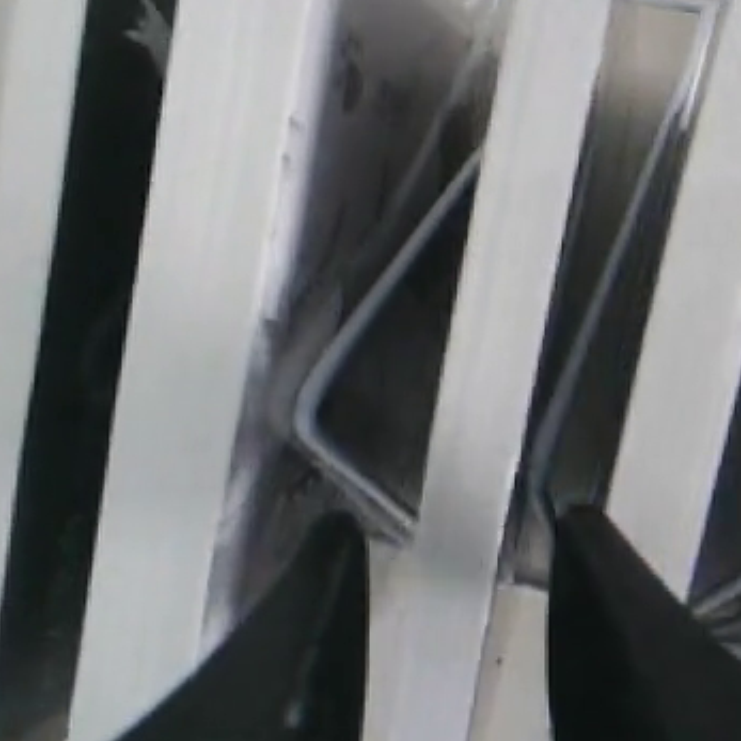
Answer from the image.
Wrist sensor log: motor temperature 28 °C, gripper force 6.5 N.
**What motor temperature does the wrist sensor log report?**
The reported motor temperature is 28 °C.

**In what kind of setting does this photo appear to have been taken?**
Close against a rack-like structure of pale slats

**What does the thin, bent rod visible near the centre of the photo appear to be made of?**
It appears to be made of metal.

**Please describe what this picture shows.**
The picture shows a blurry close-up of wide, pale slanted bars with dark gaps between them, bent grey rods visible behind the bars, and two dark gripper fingers at the bottom edge.

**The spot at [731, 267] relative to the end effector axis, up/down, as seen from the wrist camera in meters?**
0.033 metres up

